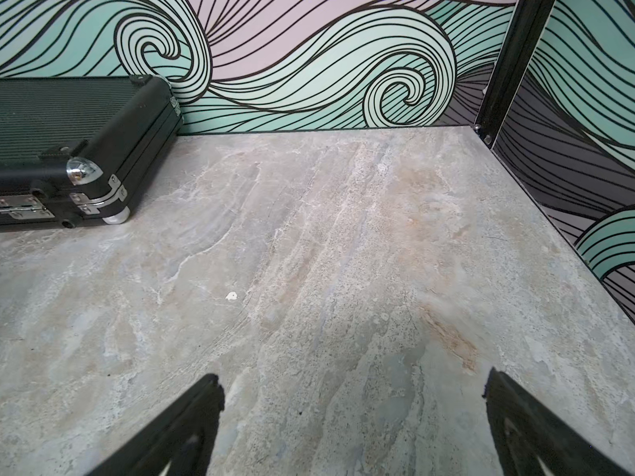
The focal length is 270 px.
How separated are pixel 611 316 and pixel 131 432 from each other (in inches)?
13.70

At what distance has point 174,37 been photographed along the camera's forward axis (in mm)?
361

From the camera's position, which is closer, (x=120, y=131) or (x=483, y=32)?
(x=120, y=131)

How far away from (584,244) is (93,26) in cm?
64.2

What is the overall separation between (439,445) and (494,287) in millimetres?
126

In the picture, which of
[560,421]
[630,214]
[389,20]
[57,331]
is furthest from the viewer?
[389,20]

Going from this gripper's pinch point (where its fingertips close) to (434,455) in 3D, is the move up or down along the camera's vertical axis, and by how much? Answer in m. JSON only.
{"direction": "down", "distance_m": 0.067}

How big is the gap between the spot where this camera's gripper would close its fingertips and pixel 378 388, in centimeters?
9.2

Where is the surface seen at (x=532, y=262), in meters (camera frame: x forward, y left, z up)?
(0.228, -0.200, -0.022)

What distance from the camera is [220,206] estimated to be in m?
0.291

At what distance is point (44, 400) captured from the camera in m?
0.182

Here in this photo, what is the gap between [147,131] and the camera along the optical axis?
324 millimetres

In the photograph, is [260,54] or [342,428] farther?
[260,54]

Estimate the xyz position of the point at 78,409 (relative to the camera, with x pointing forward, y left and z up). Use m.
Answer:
(0.177, 0.140, -0.095)

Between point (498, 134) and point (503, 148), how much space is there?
2.5 cm

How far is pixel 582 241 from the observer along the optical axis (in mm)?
287

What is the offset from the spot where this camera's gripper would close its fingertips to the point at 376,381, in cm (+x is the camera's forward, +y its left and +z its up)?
(7.9, -2.8, -3.8)

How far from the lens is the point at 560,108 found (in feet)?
0.989

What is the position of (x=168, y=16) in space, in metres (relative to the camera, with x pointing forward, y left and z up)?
(0.348, 0.180, 0.254)

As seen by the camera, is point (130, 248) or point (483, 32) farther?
point (483, 32)

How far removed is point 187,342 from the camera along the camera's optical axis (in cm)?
19.9

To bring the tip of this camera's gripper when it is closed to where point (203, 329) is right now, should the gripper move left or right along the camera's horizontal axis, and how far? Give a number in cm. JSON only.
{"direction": "left", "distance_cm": 9.2}

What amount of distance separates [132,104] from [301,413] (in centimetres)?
33.1

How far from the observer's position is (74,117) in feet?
0.949

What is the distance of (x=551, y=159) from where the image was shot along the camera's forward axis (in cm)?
32.0

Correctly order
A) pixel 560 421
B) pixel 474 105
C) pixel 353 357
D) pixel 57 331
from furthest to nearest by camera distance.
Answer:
1. pixel 474 105
2. pixel 57 331
3. pixel 353 357
4. pixel 560 421

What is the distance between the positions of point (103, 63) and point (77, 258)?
273 millimetres
